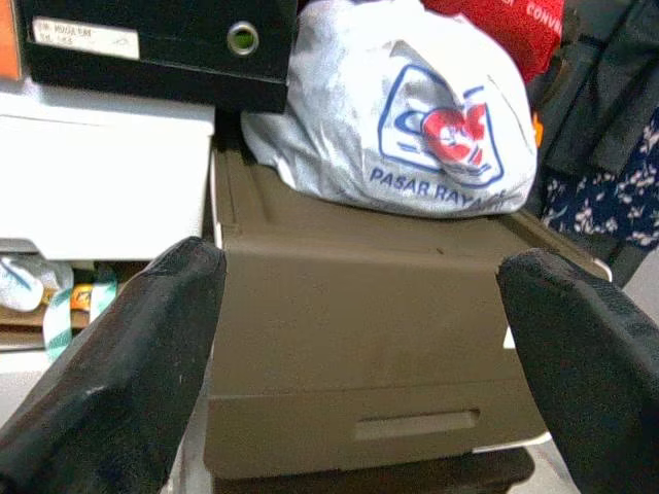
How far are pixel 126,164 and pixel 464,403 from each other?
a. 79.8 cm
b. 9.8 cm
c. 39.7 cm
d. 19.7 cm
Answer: c. 39.7 cm
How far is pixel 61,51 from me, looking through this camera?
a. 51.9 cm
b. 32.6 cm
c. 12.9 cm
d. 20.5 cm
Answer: b. 32.6 cm
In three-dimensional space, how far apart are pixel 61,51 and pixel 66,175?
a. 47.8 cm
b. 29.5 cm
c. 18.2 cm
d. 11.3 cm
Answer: d. 11.3 cm
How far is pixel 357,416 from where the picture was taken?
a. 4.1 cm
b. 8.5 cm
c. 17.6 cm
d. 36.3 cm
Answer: d. 36.3 cm
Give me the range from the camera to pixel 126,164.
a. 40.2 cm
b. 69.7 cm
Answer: a. 40.2 cm
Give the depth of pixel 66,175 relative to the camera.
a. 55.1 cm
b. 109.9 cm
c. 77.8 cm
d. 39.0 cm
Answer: d. 39.0 cm
